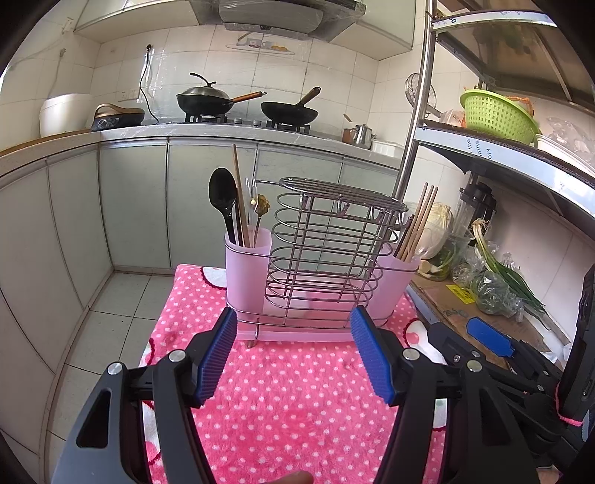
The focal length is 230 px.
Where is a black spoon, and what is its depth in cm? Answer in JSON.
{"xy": [222, 184], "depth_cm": 25.3}
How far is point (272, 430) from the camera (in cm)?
21.6
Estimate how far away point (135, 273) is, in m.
1.060
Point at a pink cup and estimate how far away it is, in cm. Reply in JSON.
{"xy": [246, 264], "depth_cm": 26.8}
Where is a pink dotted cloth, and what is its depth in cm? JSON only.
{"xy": [288, 407], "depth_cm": 24.8}
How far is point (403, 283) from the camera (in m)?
0.308
